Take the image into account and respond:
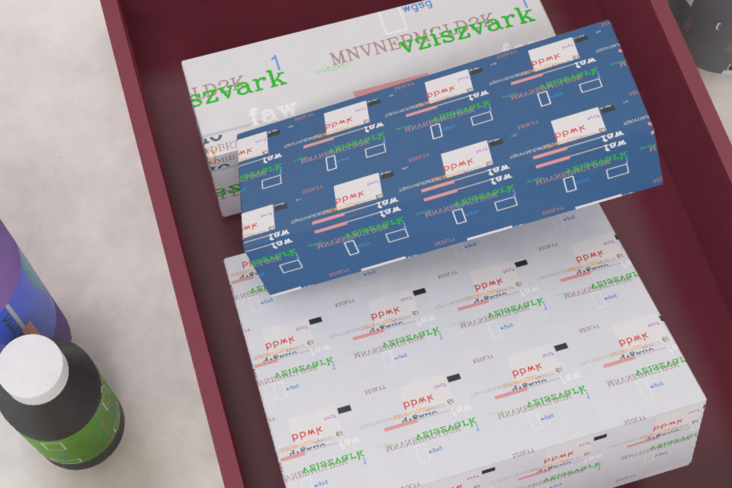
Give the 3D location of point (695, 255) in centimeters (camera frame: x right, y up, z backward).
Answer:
(18.7, -0.6, -71.3)

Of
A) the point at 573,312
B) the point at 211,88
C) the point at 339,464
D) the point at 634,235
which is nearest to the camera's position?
the point at 339,464

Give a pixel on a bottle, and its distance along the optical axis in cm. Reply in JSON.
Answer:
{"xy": [59, 401], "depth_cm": 58.2}

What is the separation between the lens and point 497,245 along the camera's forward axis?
25.18 inches

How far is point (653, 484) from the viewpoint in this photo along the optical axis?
0.664 metres

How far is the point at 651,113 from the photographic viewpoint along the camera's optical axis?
73.5cm

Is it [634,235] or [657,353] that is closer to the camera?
[657,353]

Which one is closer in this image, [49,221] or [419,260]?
[419,260]

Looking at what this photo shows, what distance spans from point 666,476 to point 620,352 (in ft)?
0.360

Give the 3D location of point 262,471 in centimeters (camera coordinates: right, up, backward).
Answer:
(-5.5, -12.1, -66.4)

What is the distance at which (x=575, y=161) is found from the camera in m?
0.583

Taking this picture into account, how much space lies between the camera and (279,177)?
0.627m

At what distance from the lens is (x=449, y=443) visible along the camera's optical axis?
22.40 inches

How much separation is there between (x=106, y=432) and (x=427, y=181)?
0.210 metres

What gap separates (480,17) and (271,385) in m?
0.240

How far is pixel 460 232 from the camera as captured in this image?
610 mm

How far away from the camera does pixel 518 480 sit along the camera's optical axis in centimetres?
58.0

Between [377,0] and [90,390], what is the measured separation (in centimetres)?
31.4
